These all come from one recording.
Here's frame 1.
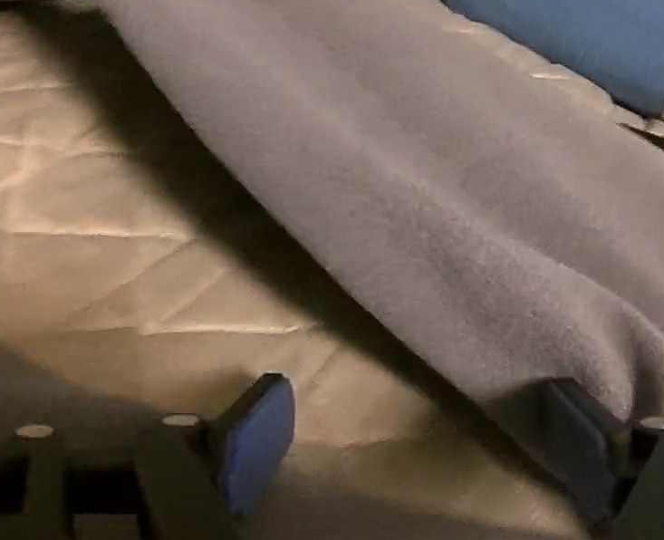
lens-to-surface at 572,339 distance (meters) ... 0.139
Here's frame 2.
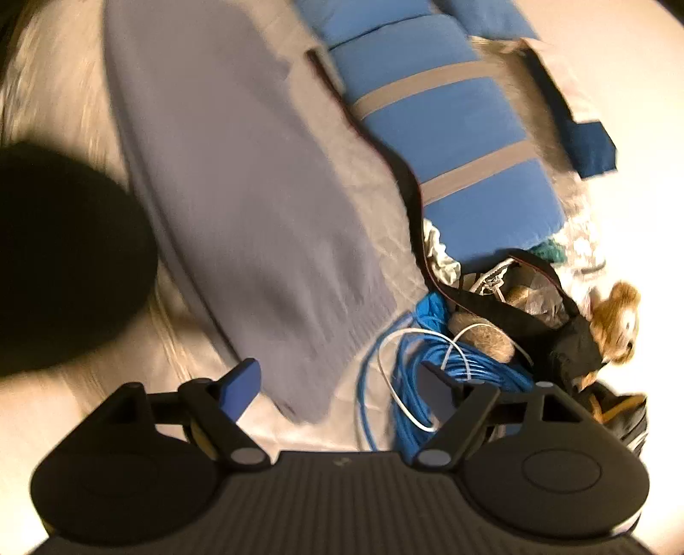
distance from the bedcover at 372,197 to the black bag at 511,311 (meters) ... 0.309
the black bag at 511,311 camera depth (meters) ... 0.496
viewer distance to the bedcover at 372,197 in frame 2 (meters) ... 0.469
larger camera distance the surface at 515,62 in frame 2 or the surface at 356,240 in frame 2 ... surface at 515,62 in frame 2
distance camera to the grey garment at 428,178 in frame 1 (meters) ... 0.160
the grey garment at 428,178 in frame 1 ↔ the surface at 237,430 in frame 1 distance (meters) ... 0.082
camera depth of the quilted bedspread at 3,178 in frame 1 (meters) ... 0.219
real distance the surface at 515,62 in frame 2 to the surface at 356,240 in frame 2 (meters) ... 0.729
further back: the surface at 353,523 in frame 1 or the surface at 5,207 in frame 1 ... surface at 5,207 in frame 1
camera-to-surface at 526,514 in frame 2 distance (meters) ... 0.035
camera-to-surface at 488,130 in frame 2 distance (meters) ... 0.535
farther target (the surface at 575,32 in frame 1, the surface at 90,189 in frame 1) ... surface at 575,32 in frame 1
